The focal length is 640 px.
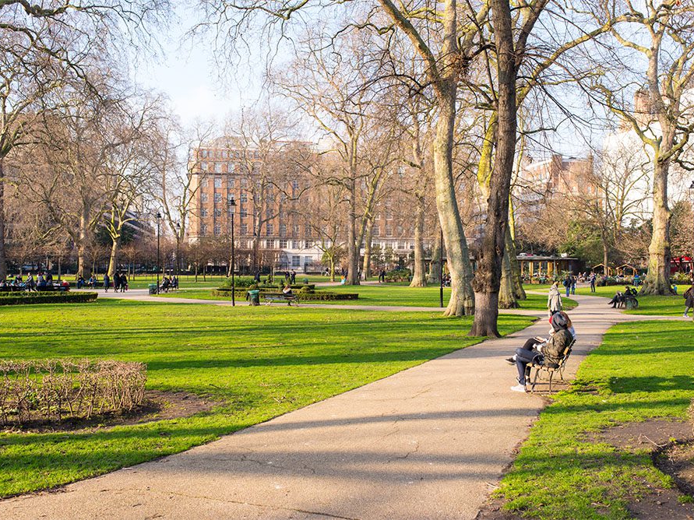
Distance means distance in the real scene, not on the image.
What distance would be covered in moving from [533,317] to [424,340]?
8725 millimetres

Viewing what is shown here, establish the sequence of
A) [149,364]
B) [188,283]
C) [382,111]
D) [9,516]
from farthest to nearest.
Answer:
1. [188,283]
2. [382,111]
3. [149,364]
4. [9,516]

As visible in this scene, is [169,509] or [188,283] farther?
[188,283]

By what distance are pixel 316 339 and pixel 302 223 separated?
60.0m

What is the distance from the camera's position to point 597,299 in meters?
37.0

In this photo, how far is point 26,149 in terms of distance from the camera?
29.5 meters

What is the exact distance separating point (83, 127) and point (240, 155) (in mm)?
41880

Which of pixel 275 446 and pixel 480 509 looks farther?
pixel 275 446

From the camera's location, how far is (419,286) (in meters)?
51.1

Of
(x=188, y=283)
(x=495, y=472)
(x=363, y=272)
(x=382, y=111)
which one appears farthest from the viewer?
(x=363, y=272)

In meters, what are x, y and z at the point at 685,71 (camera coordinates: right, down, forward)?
(16.66, -9.29, 31.24)

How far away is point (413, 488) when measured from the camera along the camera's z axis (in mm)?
4890

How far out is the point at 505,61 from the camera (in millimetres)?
14234

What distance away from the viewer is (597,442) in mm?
6134

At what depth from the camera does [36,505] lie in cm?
463

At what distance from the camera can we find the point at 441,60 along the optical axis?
16.3 meters

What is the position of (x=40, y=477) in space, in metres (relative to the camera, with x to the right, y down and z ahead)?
(-2.50, 1.77, 5.21)

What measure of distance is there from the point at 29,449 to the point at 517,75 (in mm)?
14753

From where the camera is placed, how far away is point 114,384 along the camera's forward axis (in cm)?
750

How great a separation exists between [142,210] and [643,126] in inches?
1740

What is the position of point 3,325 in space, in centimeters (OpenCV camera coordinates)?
(-1000, 192, 1869)

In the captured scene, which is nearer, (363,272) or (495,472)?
(495,472)

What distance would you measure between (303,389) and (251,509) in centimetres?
449
